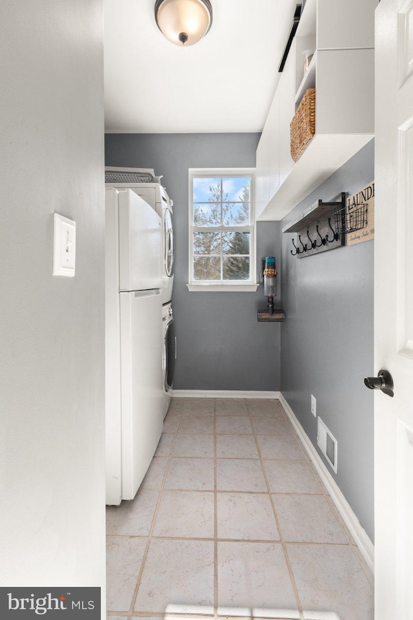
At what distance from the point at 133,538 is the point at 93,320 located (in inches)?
48.9

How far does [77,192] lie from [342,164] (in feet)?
4.82

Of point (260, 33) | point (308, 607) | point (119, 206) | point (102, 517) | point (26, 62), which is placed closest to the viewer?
point (26, 62)

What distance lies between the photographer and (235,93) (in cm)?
271

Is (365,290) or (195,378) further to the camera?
(195,378)

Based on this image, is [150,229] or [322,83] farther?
[150,229]

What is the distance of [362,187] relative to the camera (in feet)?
4.96

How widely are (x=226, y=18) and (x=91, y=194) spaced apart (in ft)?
6.03

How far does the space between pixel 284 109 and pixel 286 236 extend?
1263 mm

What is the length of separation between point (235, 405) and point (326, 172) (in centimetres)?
224

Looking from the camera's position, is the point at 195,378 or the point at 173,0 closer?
the point at 173,0

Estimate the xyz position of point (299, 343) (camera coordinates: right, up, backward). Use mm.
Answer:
(738, -263, -2689)

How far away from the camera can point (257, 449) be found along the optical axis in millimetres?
2418

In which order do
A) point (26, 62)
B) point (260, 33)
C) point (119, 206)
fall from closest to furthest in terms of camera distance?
point (26, 62), point (119, 206), point (260, 33)

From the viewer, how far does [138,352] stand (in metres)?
1.86

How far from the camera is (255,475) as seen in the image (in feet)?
6.84

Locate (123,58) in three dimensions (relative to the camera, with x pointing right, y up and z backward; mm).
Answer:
(-561, 1700, -2299)

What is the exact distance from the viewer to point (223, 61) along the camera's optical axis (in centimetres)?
234

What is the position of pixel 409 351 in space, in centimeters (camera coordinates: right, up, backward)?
(48, -10, -81)

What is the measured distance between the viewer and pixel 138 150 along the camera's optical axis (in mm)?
3430

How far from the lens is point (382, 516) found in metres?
0.94

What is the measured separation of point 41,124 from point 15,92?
81mm

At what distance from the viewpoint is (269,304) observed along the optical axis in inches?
131
